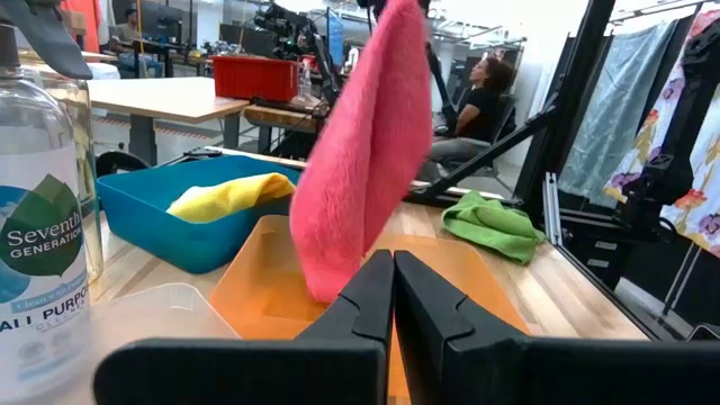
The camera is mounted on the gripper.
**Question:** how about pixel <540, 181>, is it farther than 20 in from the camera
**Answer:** Yes

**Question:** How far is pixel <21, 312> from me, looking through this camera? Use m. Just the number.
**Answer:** 0.214

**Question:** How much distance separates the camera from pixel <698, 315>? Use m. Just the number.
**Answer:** 2.147

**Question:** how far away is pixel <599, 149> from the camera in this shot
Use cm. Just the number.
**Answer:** 314.5

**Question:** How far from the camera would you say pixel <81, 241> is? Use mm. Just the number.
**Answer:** 245

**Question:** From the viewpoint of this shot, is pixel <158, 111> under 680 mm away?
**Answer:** No

